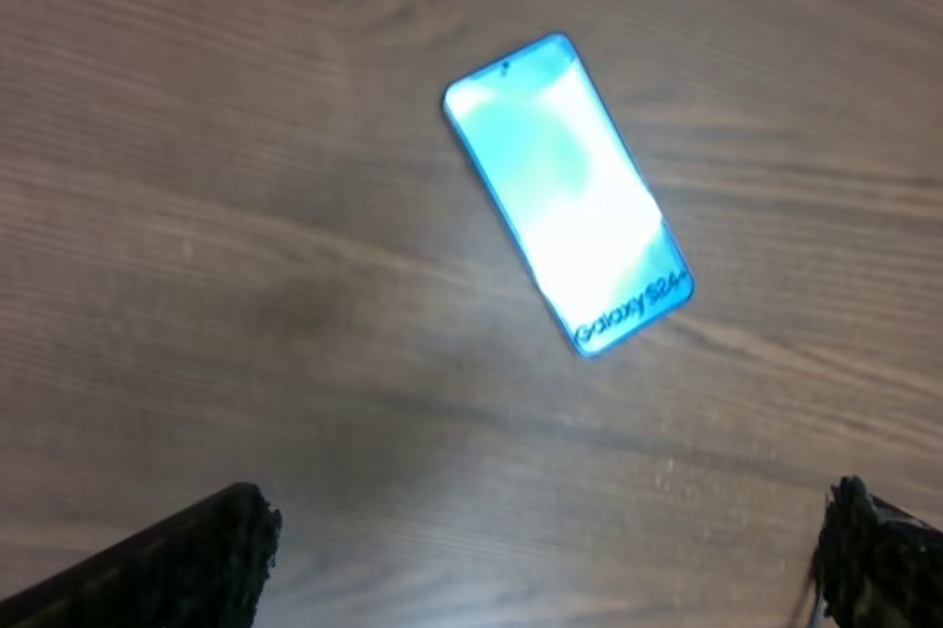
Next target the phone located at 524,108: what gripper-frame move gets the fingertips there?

1.6 cm to the left; 3.3 cm up; 24.1 cm forward

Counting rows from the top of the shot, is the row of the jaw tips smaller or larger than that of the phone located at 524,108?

larger

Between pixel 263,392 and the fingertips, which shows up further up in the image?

pixel 263,392

